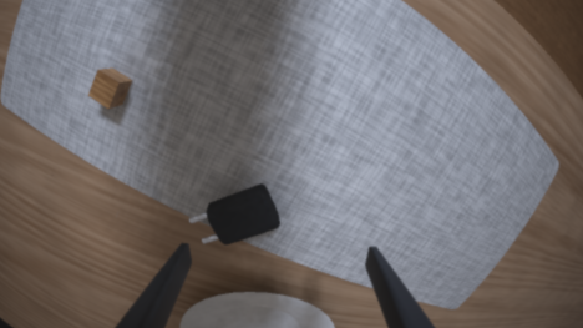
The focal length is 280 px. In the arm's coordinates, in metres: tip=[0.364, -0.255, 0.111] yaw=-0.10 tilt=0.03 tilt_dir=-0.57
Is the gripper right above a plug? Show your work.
Plug: at (241, 216)
Going straight down, the gripper lands at: (276, 178)
Offset right in the picture ~ -0.022 m
Offset up in the picture ~ -0.016 m
Picture right, in the arm's axes = (cos(yaw), sin(yaw)) = (cos(-0.10), sin(-0.10)) = (0.995, -0.100)
Picture up, in the arm's axes = (-sin(yaw), cos(yaw)) = (0.100, 0.995)
Move = offset right * picture right + offset up * picture up = -0.022 * (0.995, -0.100) + (-0.016) * (0.100, 0.995) = (-0.023, -0.014) m
Target = tip + move = (0.364, -0.255) + (-0.023, -0.014) = (0.341, -0.269) m
Length of the move = sqrt((-0.023)**2 + (-0.014)**2) = 0.027 m
Lined up (within 0.02 m)? 0.027 >= 0.02, so no
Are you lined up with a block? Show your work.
Block: at (110, 87)
Going straight down, the gripper lands at: (276, 178)
Offset right in the picture ~ -0.105 m
Offset up in the picture ~ 0.067 m
Picture right, in the arm's axes = (cos(yaw), sin(yaw)) = (cos(-0.10), sin(-0.10)) = (0.995, -0.100)
Picture up, in the arm's axes = (-sin(yaw), cos(yaw)) = (0.100, 0.995)
Move = offset right * picture right + offset up * picture up = -0.105 * (0.995, -0.100) + 0.067 * (0.100, 0.995) = (-0.098, 0.077) m
Target = tip + move = (0.364, -0.255) + (-0.098, 0.077) = (0.266, -0.178) m
Length of the move = sqrt((-0.098)**2 + 0.077**2) = 0.125 m
Lined up (within 0.02 m)? 0.125 >= 0.02, so no
